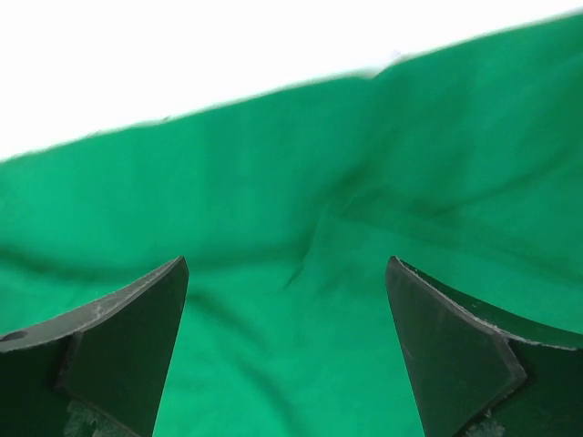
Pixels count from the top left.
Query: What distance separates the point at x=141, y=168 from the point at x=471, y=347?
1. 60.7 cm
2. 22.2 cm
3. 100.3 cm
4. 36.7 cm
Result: 2
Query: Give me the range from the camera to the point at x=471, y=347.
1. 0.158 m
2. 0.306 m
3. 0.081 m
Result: 3
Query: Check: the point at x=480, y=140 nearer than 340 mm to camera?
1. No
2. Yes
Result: 2
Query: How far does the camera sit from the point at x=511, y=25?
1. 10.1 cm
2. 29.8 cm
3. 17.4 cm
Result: 3
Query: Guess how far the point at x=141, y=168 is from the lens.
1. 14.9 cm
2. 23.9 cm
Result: 2
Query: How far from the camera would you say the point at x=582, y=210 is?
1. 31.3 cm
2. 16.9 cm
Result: 2
